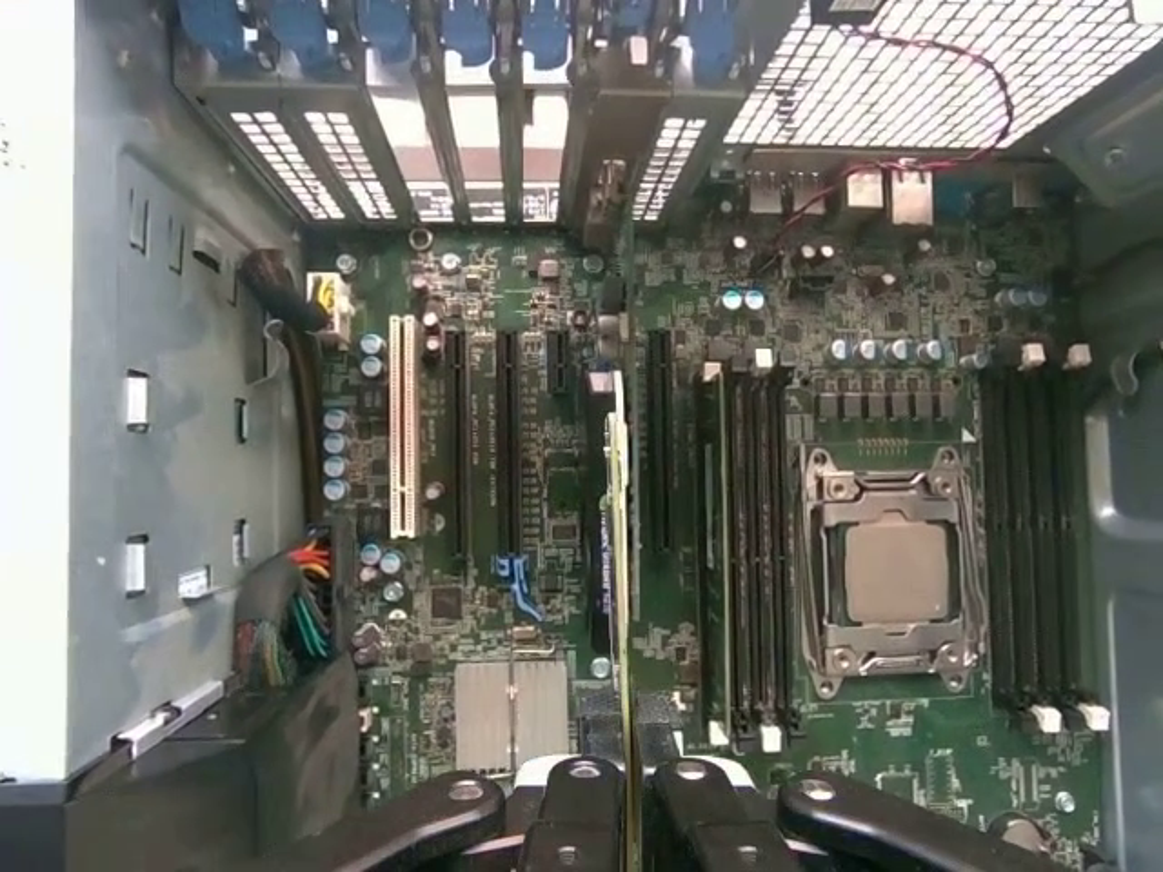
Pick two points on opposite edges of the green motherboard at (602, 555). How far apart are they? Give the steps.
True size ~ 26.6 cm
Opposite edges: (366, 567), (1007, 535)
Size in the image = sqrt((1007 - 366)**2 + (567 - 535)**2) = 642 px
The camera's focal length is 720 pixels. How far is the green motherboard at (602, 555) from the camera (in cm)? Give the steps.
Depth = focal length * true size / size in the image = 720 * 26.6 / 642 = 29.8 cm
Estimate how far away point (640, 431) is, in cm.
29.6
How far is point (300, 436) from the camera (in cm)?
27.9
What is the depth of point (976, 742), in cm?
29.9
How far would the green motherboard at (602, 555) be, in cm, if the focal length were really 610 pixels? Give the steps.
Depth = focal length * true size / size in the image = 610 * 26.6 / 642 = 25.3 cm
